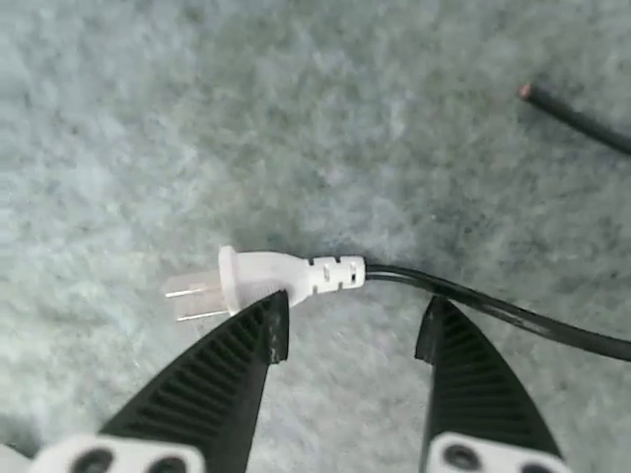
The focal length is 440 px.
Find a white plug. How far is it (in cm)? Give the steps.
Location: (246, 278)
Endpoints: (165, 287), (364, 265)
Apparent span = √((364 − 165)² + (287 − 265)²) = 200 px
Real span ≈ 6.0 cm
Depth = focal length × real span ÷ apparent span = 440 × 6.0 ÷ 200 = 13.2 cm
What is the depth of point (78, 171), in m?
0.12
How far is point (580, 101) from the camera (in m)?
0.11
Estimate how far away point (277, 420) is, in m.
0.15
